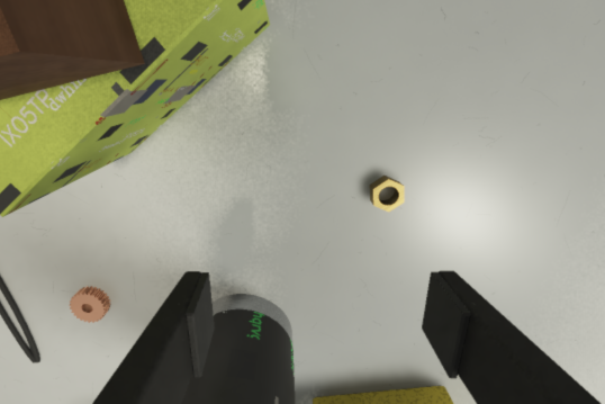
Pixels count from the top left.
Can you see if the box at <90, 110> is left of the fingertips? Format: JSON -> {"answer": true}
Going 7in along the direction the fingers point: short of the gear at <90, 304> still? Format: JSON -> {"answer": false}
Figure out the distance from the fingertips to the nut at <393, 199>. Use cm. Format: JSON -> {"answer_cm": 10.3}
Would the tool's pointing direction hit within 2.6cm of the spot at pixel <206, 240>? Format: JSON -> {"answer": false}
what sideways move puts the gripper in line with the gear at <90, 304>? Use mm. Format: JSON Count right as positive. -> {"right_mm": -128}
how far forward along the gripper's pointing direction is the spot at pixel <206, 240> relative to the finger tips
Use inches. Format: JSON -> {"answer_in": 3.7}
